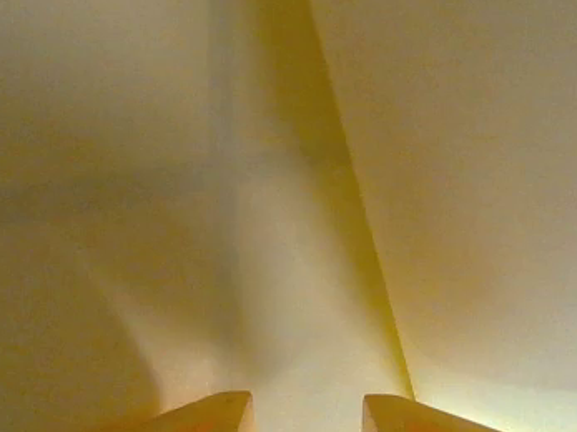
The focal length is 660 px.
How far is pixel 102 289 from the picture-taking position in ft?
0.257

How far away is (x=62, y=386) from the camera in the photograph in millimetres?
77

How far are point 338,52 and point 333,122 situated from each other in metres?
0.012

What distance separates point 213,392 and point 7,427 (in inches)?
1.19

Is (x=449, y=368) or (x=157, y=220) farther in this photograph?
(x=449, y=368)

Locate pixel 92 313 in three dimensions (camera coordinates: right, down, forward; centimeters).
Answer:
(-2.3, 1.1, 7.8)

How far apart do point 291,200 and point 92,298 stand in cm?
3.4

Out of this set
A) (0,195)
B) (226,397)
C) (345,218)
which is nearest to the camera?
(0,195)

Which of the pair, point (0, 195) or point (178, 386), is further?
point (178, 386)

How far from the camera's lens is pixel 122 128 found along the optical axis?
76mm

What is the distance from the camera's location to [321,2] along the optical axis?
0.093m

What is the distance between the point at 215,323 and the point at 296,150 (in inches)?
1.10

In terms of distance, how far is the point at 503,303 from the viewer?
10.1 centimetres

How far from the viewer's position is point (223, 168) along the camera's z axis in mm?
89

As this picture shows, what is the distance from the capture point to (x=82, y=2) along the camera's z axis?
2.73 inches

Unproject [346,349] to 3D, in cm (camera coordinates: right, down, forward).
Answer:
(1.0, 2.4, 11.8)

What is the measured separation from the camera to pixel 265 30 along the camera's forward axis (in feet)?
0.293

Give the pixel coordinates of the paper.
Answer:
[516,83]
